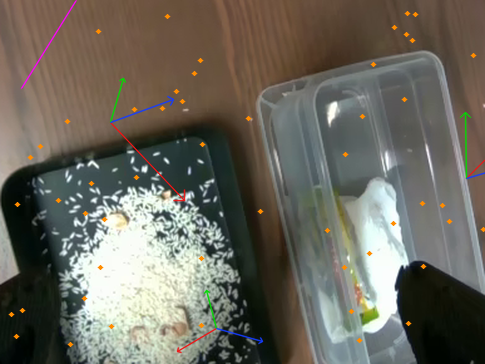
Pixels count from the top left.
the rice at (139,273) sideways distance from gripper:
Left: 79 millimetres
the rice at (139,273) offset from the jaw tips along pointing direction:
212 millimetres
